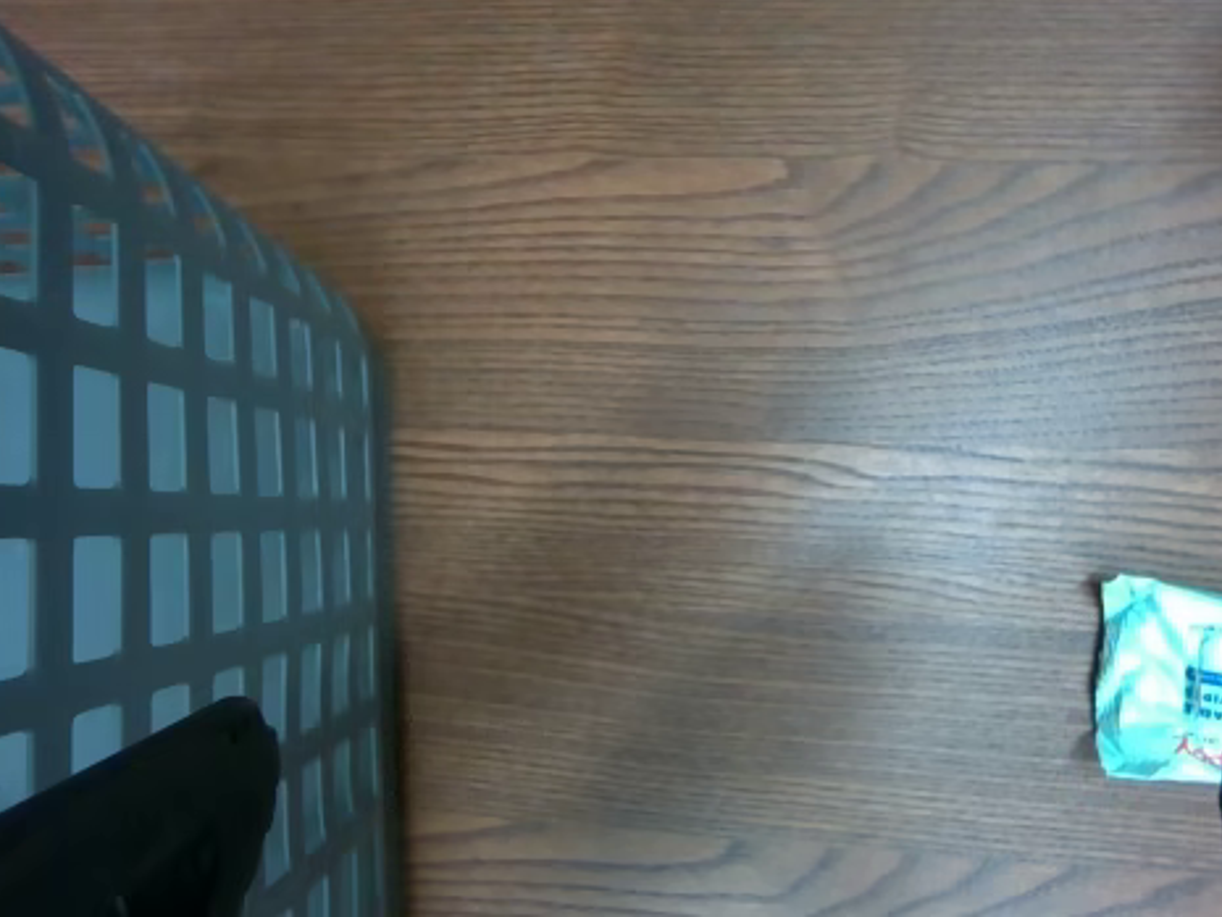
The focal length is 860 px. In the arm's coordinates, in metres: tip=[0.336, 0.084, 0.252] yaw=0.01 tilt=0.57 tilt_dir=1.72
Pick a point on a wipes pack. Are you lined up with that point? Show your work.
Wipes pack: pixel (1202, 650)
Going straight down, the gripper lands at: (777, 597)
Offset right in the image ≈ 0.158 m
Offset up in the image ≈ -0.017 m
Image right, in the arm's axes = (cos(yaw), sin(yaw)) = (cos(0.01), sin(0.01)) = (1.000, 0.010)
Image up, in the arm's axes = (-sin(yaw), cos(yaw)) = (-0.010, 1.000)
Move = offset right * image right + offset up * image up = 0.158 * (1.000, 0.010) + (-0.017) * (-0.010, 1.000) = (0.158, -0.015) m
New position = tip + move = (0.336, 0.084) + (0.158, -0.015) = (0.494, 0.069) m
Length of the move = sqrt(0.158^2 + (-0.015)^2) = 0.159 m
Lined up (within 0.02 m)? 0.159 >= 0.02, so no
